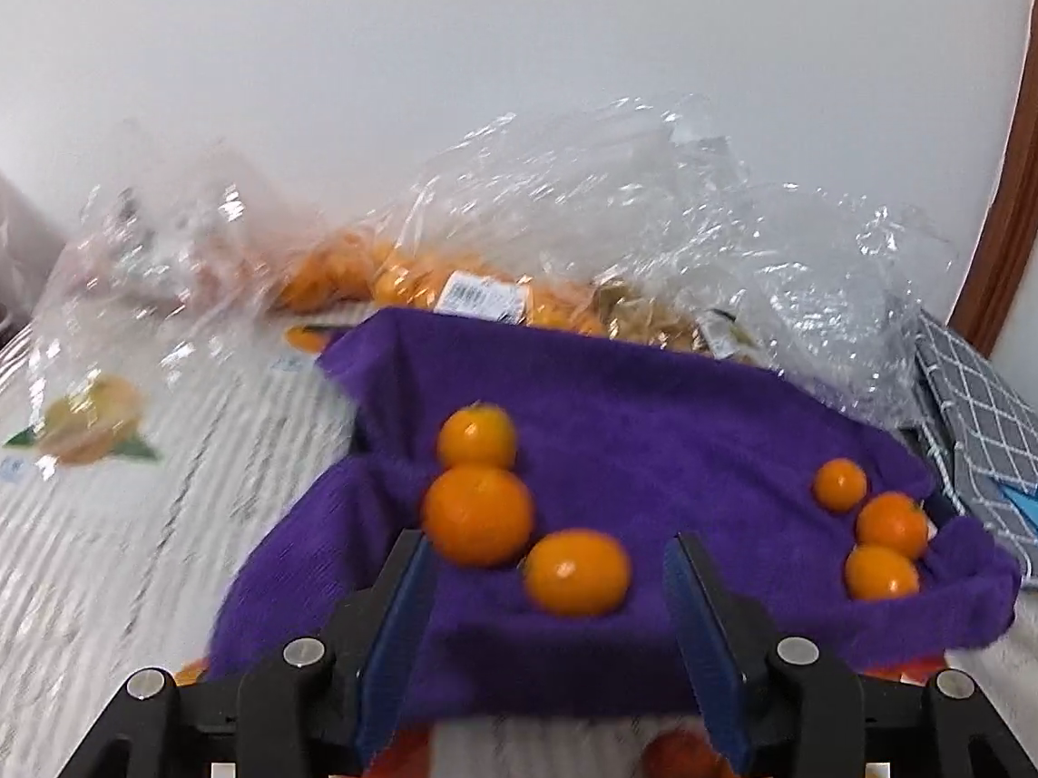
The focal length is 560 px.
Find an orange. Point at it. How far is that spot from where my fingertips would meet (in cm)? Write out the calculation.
Where the fingertips would meet: pixel (550, 547), depth ≈ 13.1 cm
Orange: pixel (475, 510), depth ≈ 19.4 cm
Ahead = object depth - fingertip depth = 19.4 - 13.1 = 6.3 cm
Right of the fingertips ≈ -2.6 cm
Down from the fingertips ≈ 0.4 cm
Distance = √(ahead² + right² + down²) = √(6.3² + (-2.6)² + 0.4²) = 6.8 cm
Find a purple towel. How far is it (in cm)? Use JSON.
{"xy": [641, 445], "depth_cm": 30.6}
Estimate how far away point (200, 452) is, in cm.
21.4
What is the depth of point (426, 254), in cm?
38.1
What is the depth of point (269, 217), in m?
0.31
